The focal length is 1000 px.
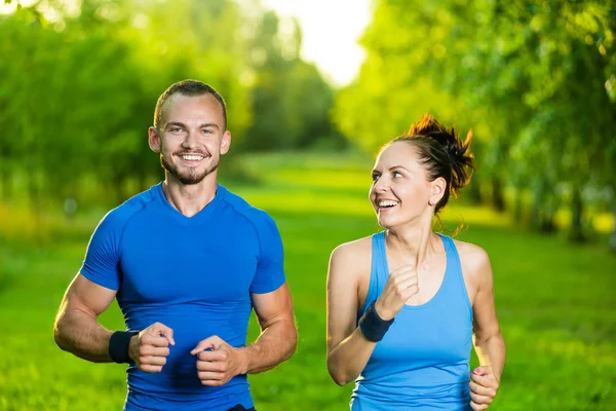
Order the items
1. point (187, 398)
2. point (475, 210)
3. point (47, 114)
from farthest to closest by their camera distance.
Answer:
point (475, 210) → point (47, 114) → point (187, 398)

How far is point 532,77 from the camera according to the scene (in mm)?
14219

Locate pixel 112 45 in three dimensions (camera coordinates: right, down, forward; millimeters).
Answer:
(-6397, -5222, 32625)

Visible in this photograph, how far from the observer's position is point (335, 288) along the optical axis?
433 cm

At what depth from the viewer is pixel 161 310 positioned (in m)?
4.16

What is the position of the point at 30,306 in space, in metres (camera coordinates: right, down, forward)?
(-4.88, 1.78, 17.52)

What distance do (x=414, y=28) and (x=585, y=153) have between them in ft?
49.1

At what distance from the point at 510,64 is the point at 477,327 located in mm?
9474

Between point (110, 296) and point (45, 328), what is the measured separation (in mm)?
10983

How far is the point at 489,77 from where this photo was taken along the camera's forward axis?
15664 mm

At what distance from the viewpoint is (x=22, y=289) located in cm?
2011

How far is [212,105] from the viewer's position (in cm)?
425

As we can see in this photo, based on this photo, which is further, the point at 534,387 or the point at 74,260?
the point at 74,260

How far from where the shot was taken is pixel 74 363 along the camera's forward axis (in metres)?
11.7

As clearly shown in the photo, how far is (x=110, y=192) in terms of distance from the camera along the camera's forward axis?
41594 mm

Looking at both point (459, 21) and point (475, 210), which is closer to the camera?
point (459, 21)

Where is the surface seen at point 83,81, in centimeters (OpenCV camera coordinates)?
(-664, -366, 2952)

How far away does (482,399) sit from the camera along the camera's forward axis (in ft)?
13.5

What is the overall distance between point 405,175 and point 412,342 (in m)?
0.71

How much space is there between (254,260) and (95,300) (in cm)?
70

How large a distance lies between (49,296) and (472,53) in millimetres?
9108

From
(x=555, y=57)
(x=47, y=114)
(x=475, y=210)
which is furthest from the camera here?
(x=475, y=210)

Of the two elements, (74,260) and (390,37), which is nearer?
(74,260)
